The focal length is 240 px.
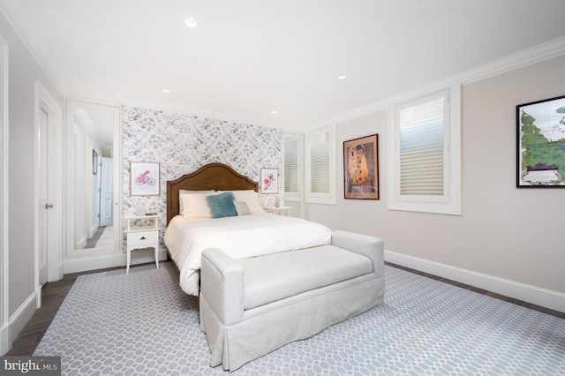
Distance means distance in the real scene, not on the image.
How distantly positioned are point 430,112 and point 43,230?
512 centimetres

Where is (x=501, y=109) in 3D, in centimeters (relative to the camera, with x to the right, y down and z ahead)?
(241, -87, 263)

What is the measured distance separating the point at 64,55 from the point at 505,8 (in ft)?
13.3

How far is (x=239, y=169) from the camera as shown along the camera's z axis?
4602mm

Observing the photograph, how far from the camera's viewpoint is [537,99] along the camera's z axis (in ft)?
7.89

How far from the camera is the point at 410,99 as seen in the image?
345cm

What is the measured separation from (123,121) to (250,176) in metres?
2.23

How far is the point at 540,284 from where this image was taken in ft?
7.81

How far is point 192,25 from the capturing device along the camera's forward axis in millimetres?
2008

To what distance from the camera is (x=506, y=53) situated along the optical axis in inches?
97.2

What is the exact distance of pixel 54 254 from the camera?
2996 millimetres

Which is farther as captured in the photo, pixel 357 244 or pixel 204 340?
pixel 357 244

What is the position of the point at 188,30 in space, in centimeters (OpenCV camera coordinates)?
(-82, -137, 208)

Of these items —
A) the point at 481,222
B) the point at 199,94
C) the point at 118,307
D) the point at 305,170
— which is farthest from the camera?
the point at 305,170

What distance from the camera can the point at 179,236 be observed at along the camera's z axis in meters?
2.77

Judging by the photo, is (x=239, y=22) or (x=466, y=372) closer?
(x=466, y=372)

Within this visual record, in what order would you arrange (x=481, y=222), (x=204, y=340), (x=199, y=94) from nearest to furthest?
(x=204, y=340), (x=481, y=222), (x=199, y=94)

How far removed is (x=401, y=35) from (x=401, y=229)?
8.40 ft

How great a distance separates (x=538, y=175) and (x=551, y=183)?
0.38ft

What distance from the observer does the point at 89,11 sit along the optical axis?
187 centimetres

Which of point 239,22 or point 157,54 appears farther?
point 157,54

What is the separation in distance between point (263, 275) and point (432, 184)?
8.75 feet

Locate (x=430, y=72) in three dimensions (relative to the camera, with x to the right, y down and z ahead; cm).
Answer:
(179, -139, 290)
